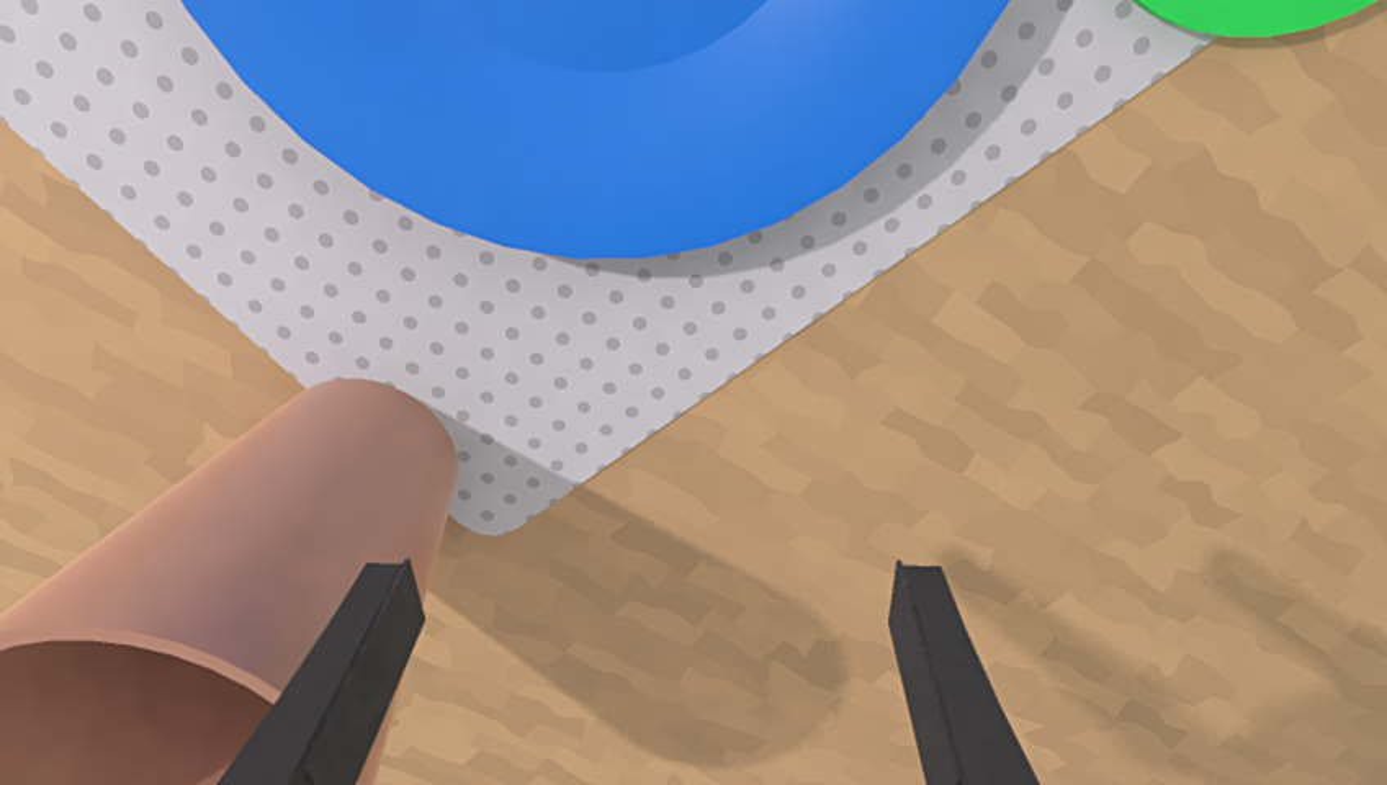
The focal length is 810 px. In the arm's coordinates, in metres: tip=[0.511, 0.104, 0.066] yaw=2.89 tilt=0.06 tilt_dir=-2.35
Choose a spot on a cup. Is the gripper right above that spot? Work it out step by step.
Cup: at (219, 594)
Where the gripper would land: (672, 298)
Error right in the picture ≈ -0.075 m
Error up in the picture ≈ -0.016 m
Picture right, in the arm's axes = (cos(yaw), sin(yaw)) = (cos(2.89), sin(2.89)) = (-0.969, 0.249)
Picture up, in the arm's axes = (-sin(yaw), cos(yaw)) = (-0.249, -0.969)
Move = error right × picture right + error up × picture up = -0.075 × (-0.969, 0.249) + (-0.016) × (-0.249, -0.969) = (0.077, -0.003) m
Goal = tip + move = (0.511, 0.104) + (0.077, -0.003) = (0.588, 0.101) m
Distance to move = √(0.077² + (-0.003)²) = 0.077 m
Lined up (within 0.02 m)? 0.077 ≥ 0.02, so no
